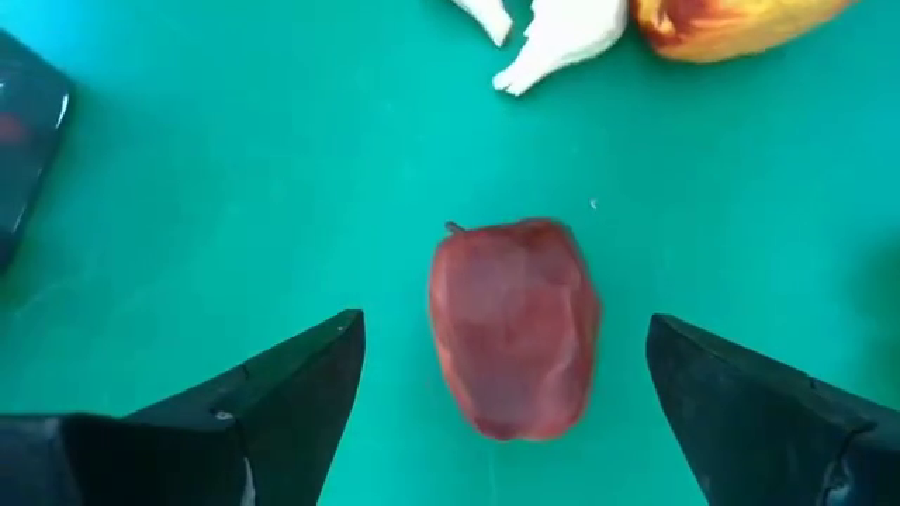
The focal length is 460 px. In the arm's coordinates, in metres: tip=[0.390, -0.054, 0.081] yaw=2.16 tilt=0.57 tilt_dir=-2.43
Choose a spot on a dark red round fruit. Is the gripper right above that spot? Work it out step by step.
Dark red round fruit: at (513, 326)
Where the gripper would land: (495, 343)
Gap right in the picture: about 0.006 m
Gap up in the picture: about 0.006 m
Picture right, in the arm's axes = (cos(yaw), sin(yaw)) = (cos(2.16), sin(2.16)) = (-0.556, 0.831)
Picture up, in the arm's axes = (-sin(yaw), cos(yaw)) = (-0.831, -0.556)
Move = gap right * picture right + gap up * picture up = 0.006 * (-0.556, 0.831) + 0.006 * (-0.831, -0.556) = (-0.008, 0.002) m
Goal = tip + move = (0.390, -0.054) + (-0.008, 0.002) = (0.382, -0.052) m
Distance to move = sqrt((-0.008)^2 + 0.002^2) = 0.008 m
Lined up (within 0.02 m)? 0.008 < 0.02, so yes
